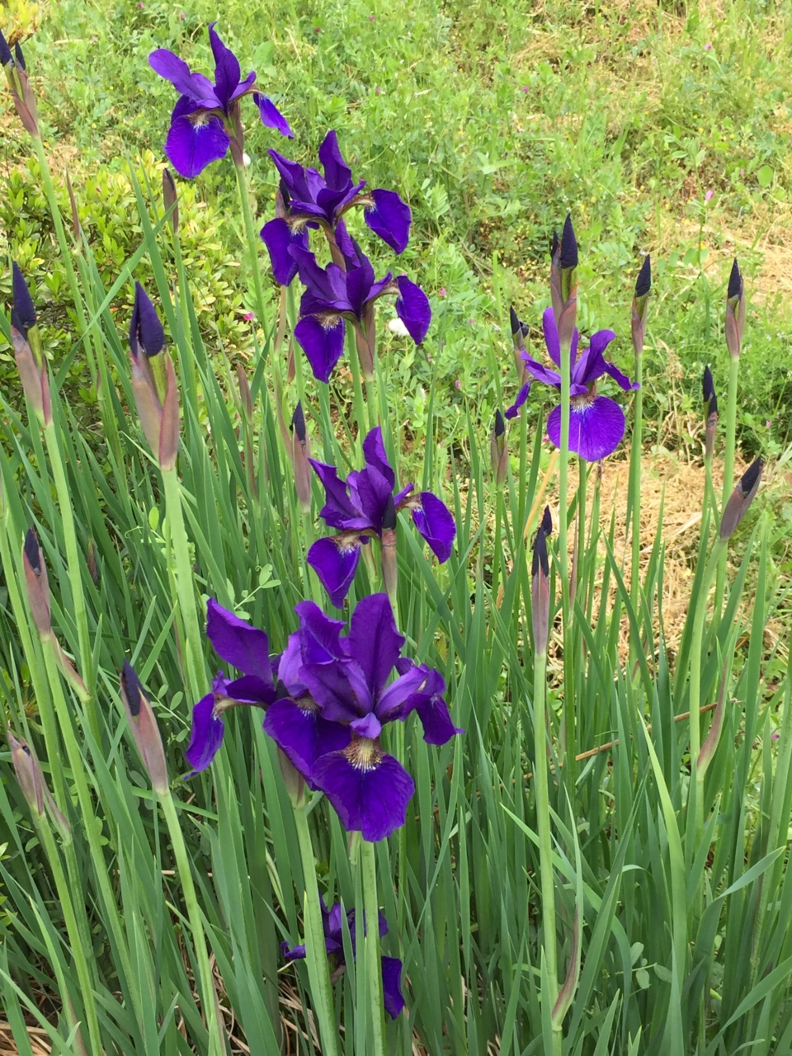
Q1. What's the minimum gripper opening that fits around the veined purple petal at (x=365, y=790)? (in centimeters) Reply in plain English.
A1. The true width of the veined purple petal at (x=365, y=790) is 3.8 cm.

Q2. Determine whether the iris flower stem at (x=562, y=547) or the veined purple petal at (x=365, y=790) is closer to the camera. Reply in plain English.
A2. Of the iris flower stem at (x=562, y=547) and the veined purple petal at (x=365, y=790), the camera is closer to the veined purple petal.

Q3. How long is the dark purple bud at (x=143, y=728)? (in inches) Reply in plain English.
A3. Physically, the dark purple bud at (x=143, y=728) is about 2.1 in in length.

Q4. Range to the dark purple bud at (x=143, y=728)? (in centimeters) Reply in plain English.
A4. The camera sees the dark purple bud at (x=143, y=728) at a depth of 54.5 cm.

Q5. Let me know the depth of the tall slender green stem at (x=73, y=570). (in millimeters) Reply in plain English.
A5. The estimated depth of the tall slender green stem at (x=73, y=570) from the camera is 577 mm.

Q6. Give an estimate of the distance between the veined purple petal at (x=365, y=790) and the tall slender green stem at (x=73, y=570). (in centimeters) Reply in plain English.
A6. In the real scene, the veined purple petal at (x=365, y=790) and the tall slender green stem at (x=73, y=570) are separated by 15.1 cm, point to point.

